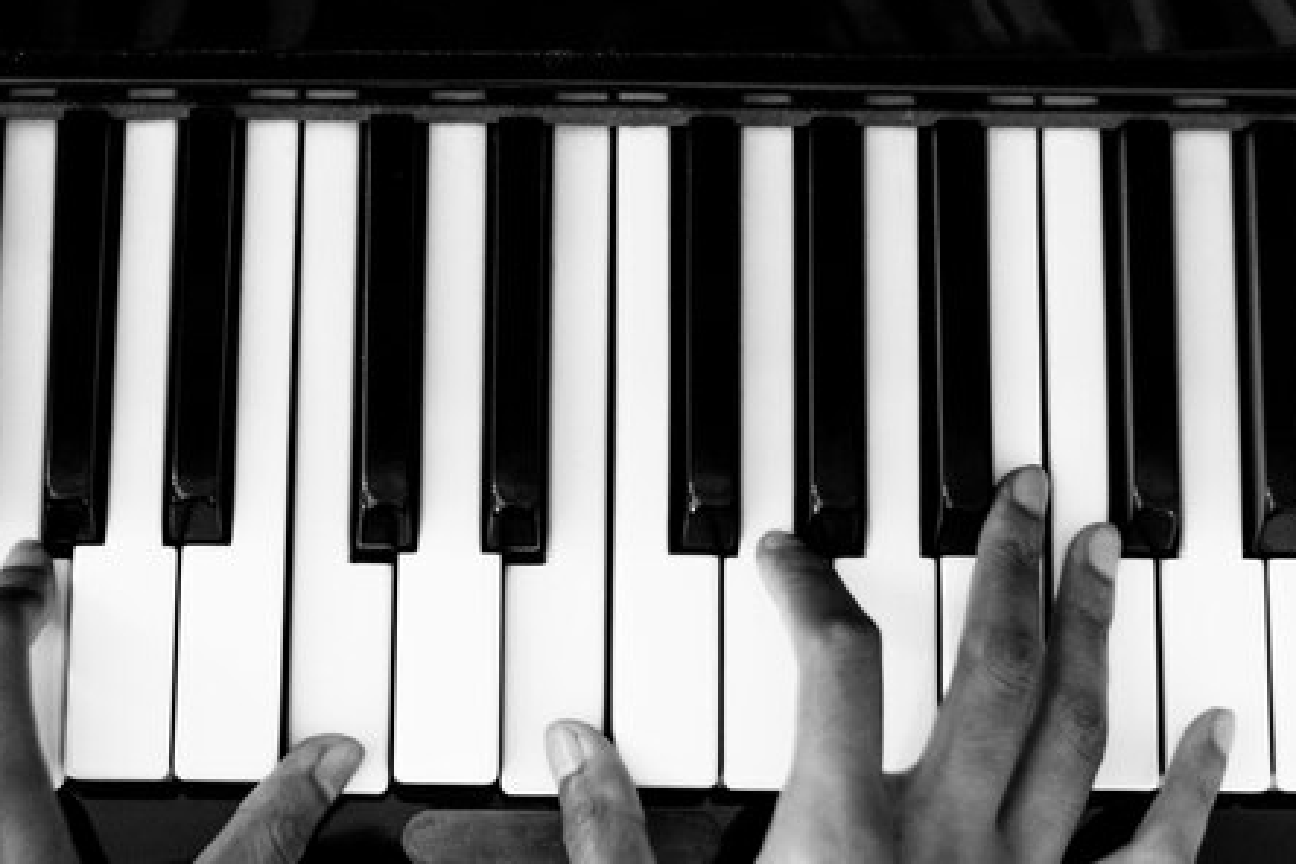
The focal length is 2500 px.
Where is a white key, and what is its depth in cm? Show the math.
Location: (322, 480)
Edges: (322, 124), (351, 789)
Span in the image = sqrt((351 - 322)^2 + (789 - 124)^2) = 666 px
Real span: about 14.5 cm
Depth = focal length * real span / span in the image = 2500 * 14.5 / 666 = 54.4 cm
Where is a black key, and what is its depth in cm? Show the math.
Location: (389, 334)
Edges: (383, 556), (395, 118)
Span in the image = sqrt((395 - 383)^2 + (556 - 118)^2) = 438 px
Real span: about 9.5 cm
Depth = focal length * real span / span in the image = 2500 * 9.5 / 438 = 54.2 cm
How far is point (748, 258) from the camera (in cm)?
54.8
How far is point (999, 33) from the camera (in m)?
0.53
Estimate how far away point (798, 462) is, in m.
0.55
